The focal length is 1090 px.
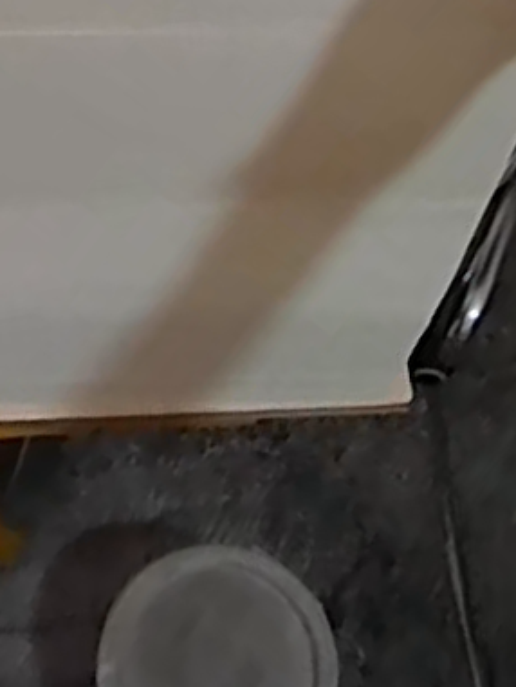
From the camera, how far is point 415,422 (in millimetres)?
1796

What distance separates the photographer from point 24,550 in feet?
5.333

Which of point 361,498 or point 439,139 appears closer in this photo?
point 439,139

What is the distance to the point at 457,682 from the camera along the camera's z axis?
5.399ft

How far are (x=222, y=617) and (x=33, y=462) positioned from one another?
1.411 feet

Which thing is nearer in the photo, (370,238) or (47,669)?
(370,238)

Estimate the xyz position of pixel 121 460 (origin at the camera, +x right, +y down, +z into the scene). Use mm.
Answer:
(-207, 175, 1685)

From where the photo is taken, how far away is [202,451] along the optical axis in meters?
1.714

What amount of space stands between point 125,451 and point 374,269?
1152 millimetres

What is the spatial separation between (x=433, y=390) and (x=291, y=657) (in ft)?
1.982

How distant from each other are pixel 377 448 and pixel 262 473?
190 millimetres

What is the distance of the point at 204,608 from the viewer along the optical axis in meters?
1.365

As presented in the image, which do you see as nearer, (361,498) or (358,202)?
(358,202)

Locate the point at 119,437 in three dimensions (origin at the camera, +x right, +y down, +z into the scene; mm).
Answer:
(-210, 140, 1681)

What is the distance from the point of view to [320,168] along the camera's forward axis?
48.7 centimetres

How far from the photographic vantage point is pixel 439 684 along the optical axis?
165.3 centimetres

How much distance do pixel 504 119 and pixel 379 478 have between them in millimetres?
1331

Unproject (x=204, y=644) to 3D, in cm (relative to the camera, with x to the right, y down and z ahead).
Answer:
(-6.5, 35.2, 135.9)

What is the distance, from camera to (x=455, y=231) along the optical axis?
1.804 ft

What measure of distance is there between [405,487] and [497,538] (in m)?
0.158

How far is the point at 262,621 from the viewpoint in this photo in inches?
53.66

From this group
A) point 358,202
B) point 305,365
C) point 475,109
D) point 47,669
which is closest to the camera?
point 475,109

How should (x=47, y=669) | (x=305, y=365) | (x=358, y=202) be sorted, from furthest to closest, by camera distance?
(x=47, y=669) > (x=305, y=365) > (x=358, y=202)
